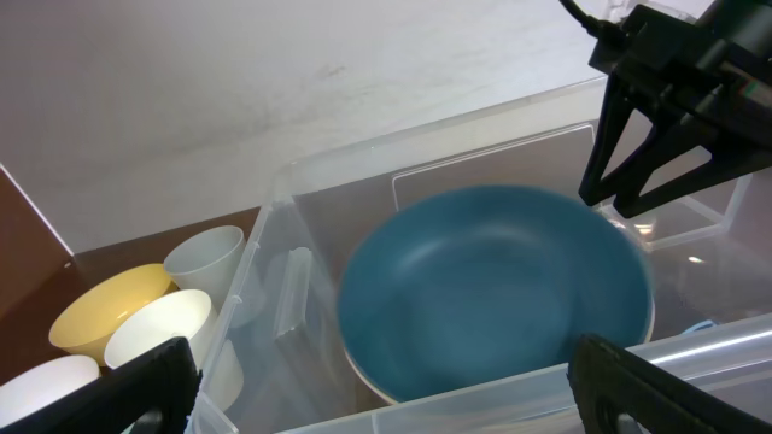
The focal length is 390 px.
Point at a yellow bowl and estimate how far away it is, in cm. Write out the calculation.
Location: (85, 327)
Edges: (70, 352), (152, 264)
Size in pixels = √((152 − 70)² + (352 − 264)²) = 120 px
Physical size ≈ 11.7 cm
Depth = focal length × physical size / size in pixels = 390 × 11.7 / 120 = 38.0 cm
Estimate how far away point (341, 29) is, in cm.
53.0
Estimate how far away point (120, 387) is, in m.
0.069
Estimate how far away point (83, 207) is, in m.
0.627
